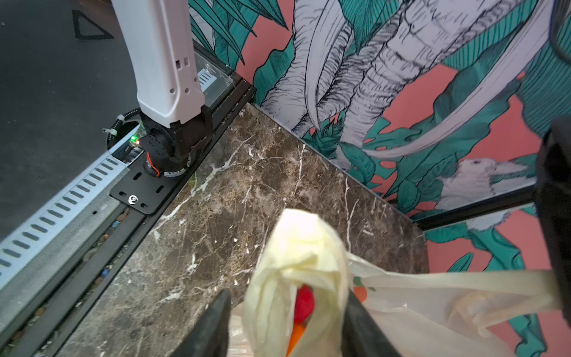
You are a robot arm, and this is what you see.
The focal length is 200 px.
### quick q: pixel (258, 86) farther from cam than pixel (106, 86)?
yes

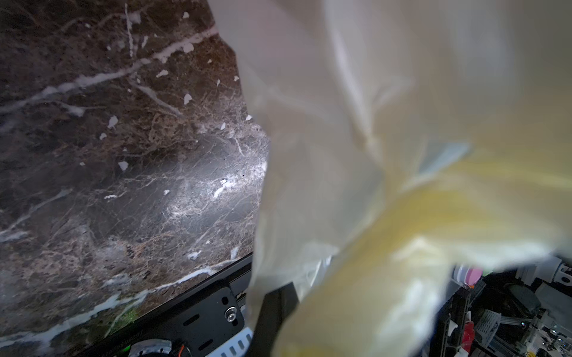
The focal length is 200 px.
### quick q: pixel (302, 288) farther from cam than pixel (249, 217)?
no

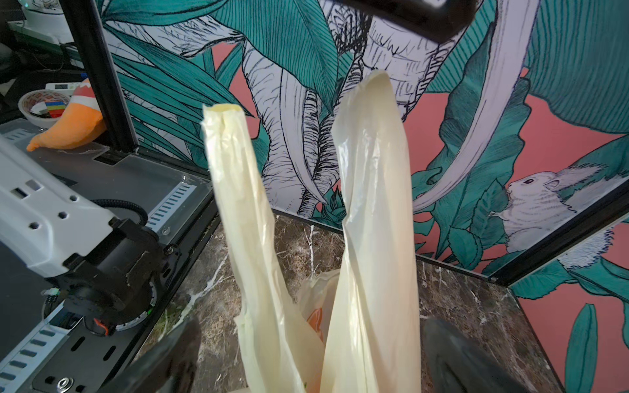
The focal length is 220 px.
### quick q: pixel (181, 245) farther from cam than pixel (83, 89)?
no

